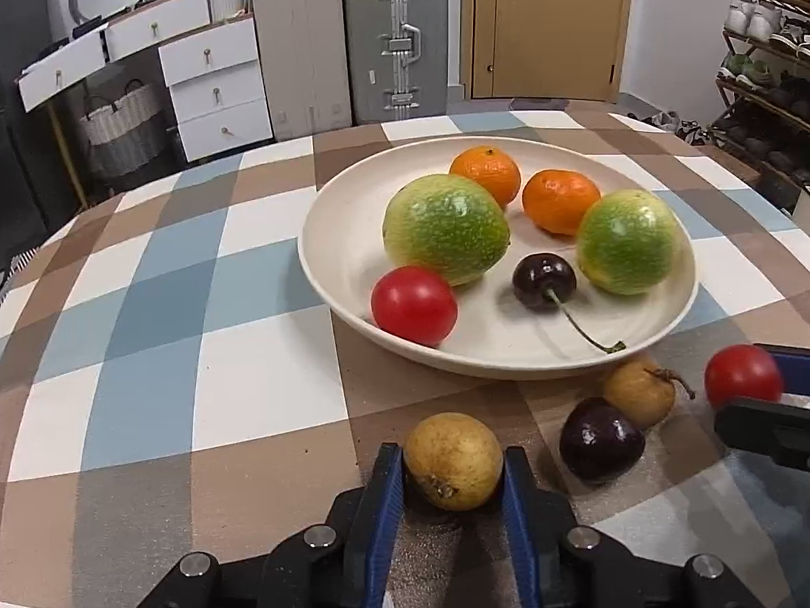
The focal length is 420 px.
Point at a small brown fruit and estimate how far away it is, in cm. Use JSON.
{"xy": [638, 385], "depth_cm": 13.1}
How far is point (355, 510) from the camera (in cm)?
9.2
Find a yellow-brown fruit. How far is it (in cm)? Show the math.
Position in the image: (454, 460)
Edges: (404, 462), (503, 462)
Size in pixels = 503 - 404 = 99 px
Real size ≈ 2.7 cm
Distance from the camera = focal length × real size / size in pixels = 420 × 2.7 / 99 = 11.5 cm
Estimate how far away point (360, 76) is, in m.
1.194
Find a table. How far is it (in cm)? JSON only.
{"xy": [144, 331], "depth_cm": 17.6}
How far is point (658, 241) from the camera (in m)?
0.157
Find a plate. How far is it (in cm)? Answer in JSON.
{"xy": [497, 322], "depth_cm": 17.6}
